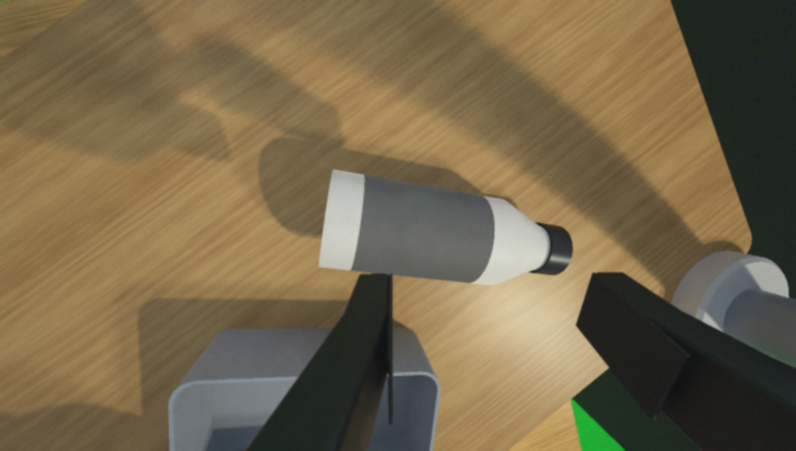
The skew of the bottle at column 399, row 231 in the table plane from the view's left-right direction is 10°.
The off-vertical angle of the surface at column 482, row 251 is 87°.
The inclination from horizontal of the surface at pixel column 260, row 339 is 90°.
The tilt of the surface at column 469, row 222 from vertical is 63°.
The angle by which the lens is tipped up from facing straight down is 15°.
